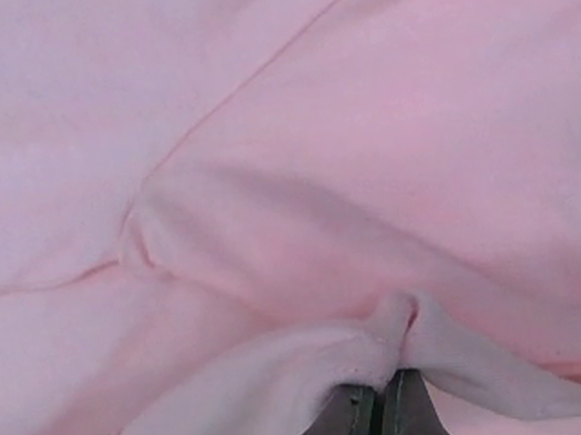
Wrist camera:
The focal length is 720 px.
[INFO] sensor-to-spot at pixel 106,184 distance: 28.3 cm
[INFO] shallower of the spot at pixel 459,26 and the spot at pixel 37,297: the spot at pixel 459,26
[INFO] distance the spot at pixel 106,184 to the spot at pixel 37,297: 5.3 cm
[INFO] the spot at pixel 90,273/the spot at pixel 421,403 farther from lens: the spot at pixel 90,273
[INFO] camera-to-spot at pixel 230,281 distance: 26.6 cm
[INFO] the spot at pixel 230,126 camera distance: 27.2 cm
